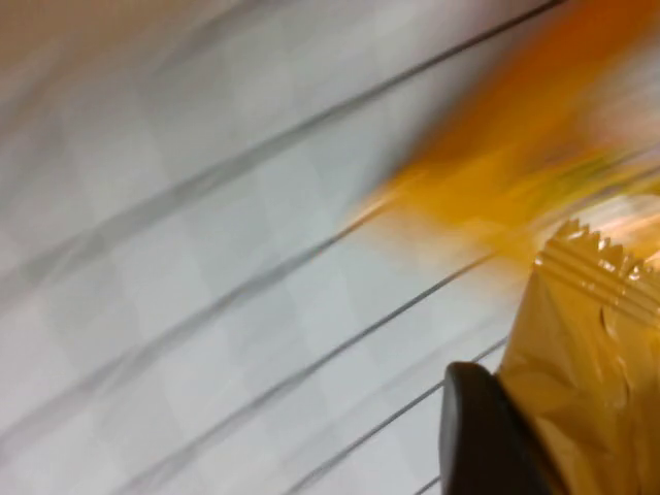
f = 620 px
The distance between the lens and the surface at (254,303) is 24.5 cm.
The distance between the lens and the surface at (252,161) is 23.4 cm.
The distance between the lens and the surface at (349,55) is 23.9 cm.
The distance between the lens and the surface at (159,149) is 22.0 cm.
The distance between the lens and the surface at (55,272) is 21.5 cm.
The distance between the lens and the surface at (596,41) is 28.3 cm.
